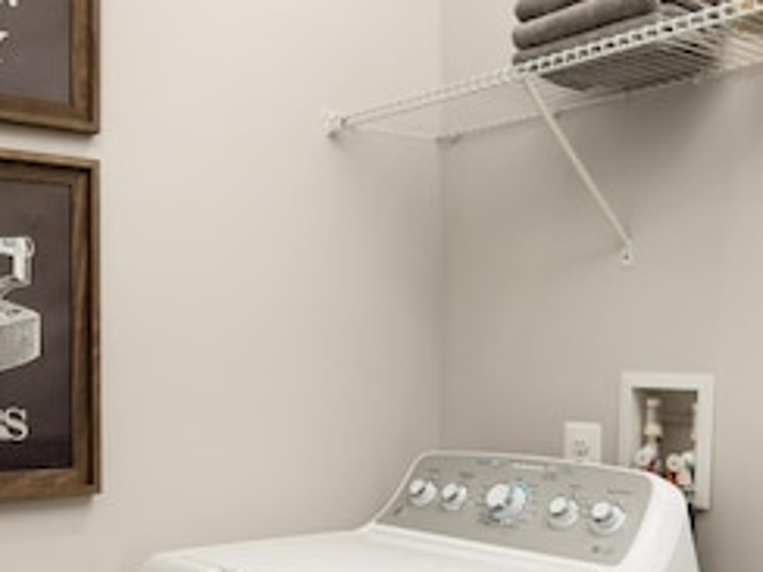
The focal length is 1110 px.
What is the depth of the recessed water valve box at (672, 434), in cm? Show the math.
Edge pixels: (696, 373), (696, 511)
Actual size ≈ 21.5 cm
Apparent size = 511 − 373 = 138 px
Distance = focal length × actual size / apparent size = 1110 × 21.5 / 138 = 172.9 cm
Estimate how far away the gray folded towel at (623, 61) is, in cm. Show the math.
Edge pixels: (541, 77), (715, 34)
Actual size ≈ 26.2 cm
Apparent size = √((715 − 541)² + (77 − 34)²) = 179 px
Distance = focal length × actual size / apparent size = 1110 × 26.2 / 179 = 162.5 cm
